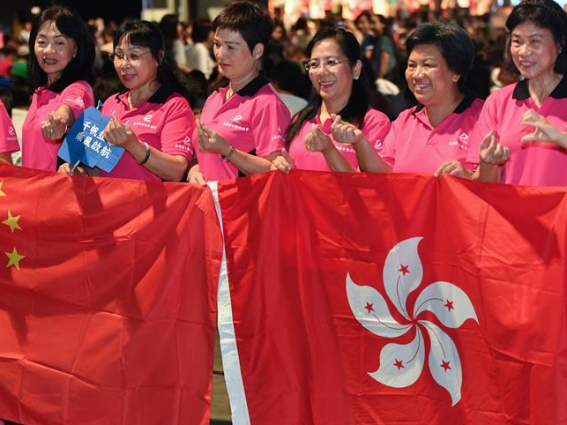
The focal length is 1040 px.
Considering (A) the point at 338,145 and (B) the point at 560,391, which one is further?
(A) the point at 338,145

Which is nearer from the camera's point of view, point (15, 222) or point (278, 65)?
point (15, 222)

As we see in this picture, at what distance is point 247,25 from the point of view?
11.8 feet

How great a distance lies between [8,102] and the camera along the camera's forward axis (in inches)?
196

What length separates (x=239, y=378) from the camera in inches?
133

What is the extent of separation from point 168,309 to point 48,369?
537 mm

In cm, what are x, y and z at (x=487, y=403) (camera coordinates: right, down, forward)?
(59, 56, 308)

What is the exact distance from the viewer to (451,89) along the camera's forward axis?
3373 mm

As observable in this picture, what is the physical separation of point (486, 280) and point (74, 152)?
143 centimetres

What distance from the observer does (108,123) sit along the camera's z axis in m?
3.27

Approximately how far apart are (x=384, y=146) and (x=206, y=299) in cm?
77

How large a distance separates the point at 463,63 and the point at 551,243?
2.38 feet

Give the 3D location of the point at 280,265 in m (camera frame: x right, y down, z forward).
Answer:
(-0.01, 0.17, 3.33)

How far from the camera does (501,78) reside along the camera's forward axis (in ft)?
18.6

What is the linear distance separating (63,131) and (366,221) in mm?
1105

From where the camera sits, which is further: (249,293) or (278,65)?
(278,65)

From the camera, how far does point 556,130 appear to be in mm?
2763

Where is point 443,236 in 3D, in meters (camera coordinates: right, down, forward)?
(0.47, 0.07, 3.11)

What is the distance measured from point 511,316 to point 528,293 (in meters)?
0.09

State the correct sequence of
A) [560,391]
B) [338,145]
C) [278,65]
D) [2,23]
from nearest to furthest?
1. [560,391]
2. [338,145]
3. [278,65]
4. [2,23]

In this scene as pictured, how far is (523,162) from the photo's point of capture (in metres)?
3.26

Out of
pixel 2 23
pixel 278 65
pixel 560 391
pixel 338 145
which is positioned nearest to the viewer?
pixel 560 391

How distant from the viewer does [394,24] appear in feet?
47.1
